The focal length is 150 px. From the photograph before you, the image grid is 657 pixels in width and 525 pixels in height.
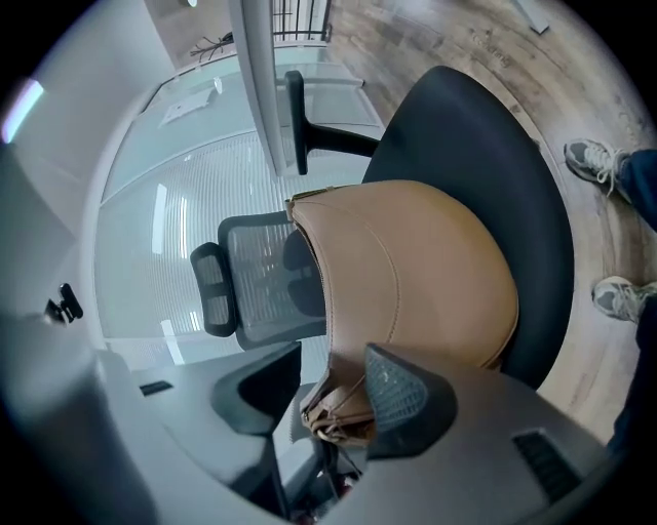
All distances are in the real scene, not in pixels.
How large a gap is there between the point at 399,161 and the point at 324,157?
545mm

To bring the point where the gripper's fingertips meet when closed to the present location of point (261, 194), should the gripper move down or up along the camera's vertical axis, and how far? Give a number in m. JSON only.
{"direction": "up", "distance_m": 0.400}

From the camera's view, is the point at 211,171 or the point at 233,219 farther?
the point at 211,171

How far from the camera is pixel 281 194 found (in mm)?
689

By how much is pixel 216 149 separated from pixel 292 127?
0.848 metres

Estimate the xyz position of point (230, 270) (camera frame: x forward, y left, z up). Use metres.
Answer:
(0.547, 0.395, -0.018)

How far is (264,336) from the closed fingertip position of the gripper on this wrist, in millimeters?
529

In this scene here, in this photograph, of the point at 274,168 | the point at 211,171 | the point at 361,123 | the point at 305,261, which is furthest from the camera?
the point at 361,123

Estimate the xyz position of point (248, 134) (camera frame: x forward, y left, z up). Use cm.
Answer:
(68.4, 47.9, 76.6)

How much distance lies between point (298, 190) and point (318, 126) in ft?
1.508

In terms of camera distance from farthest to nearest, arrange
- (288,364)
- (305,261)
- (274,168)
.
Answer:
(274,168) > (305,261) > (288,364)

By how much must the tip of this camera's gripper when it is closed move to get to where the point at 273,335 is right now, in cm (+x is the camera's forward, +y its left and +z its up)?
(41.2, 20.2, -20.3)

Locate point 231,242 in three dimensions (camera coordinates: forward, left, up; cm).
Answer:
(54.0, 38.6, 9.0)

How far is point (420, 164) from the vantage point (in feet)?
0.665

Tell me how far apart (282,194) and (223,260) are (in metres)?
0.406

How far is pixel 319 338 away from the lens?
67.4cm

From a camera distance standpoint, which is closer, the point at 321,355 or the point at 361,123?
the point at 321,355

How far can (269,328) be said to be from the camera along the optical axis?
1.714 ft

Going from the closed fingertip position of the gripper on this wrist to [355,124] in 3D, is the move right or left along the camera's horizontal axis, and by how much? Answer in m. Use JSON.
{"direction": "right", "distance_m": 0.162}

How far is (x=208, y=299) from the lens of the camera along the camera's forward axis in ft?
1.752

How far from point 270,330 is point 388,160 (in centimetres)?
62.2

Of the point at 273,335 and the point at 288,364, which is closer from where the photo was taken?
the point at 288,364

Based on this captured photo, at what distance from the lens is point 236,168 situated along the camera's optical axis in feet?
2.188

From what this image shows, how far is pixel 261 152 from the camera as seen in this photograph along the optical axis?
689 mm

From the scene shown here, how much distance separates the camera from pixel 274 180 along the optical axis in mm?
658

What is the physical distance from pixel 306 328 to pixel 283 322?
3.38 inches

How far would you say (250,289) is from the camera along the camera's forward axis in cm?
53.4
